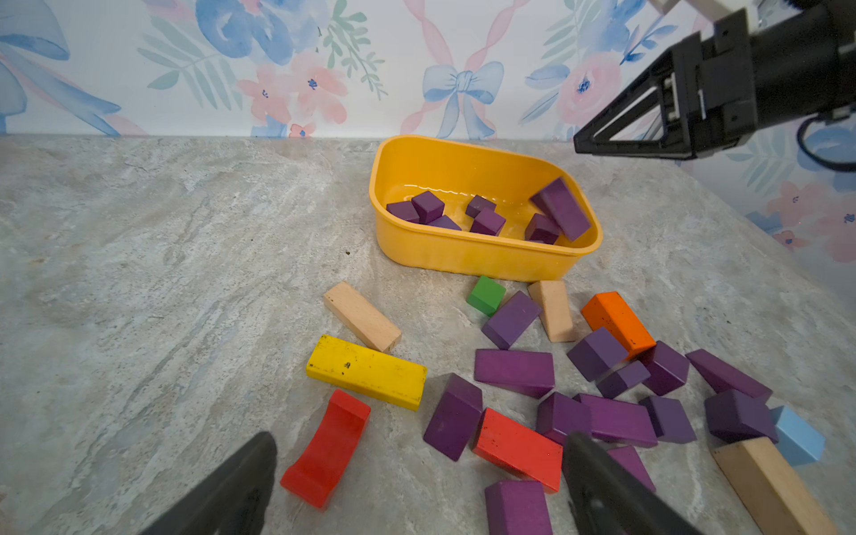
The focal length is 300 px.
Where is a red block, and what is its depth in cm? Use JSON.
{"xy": [313, 476], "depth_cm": 17.7}
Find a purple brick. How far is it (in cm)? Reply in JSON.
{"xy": [518, 313], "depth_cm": 29.1}
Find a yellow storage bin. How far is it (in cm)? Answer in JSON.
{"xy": [459, 171], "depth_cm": 39.4}
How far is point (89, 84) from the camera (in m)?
0.362
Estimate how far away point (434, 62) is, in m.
0.461
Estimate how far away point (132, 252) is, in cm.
27.8
